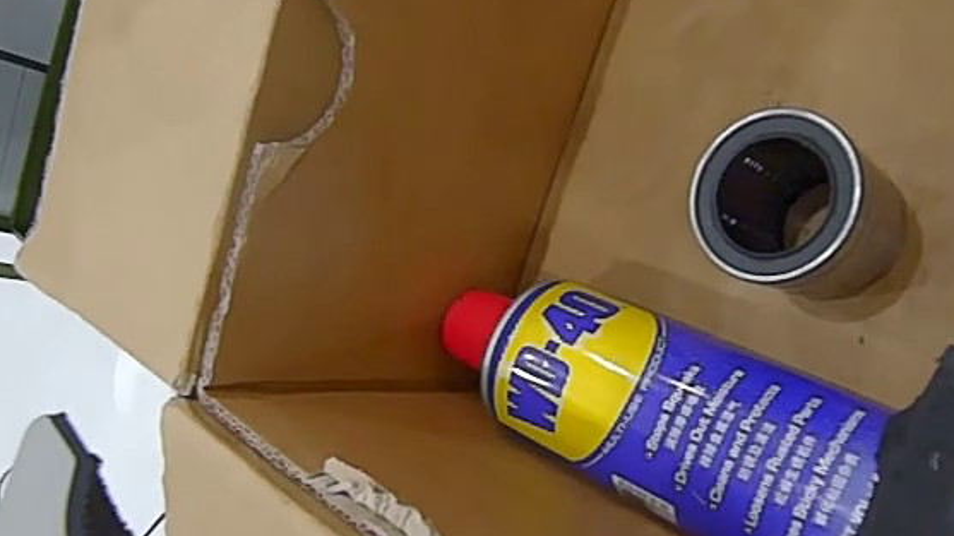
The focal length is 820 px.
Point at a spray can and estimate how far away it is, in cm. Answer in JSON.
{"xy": [740, 449], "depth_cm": 24.8}
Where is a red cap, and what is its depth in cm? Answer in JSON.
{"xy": [473, 317], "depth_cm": 32.7}
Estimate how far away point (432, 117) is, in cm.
29.4
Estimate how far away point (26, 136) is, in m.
1.587
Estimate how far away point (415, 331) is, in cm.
32.9
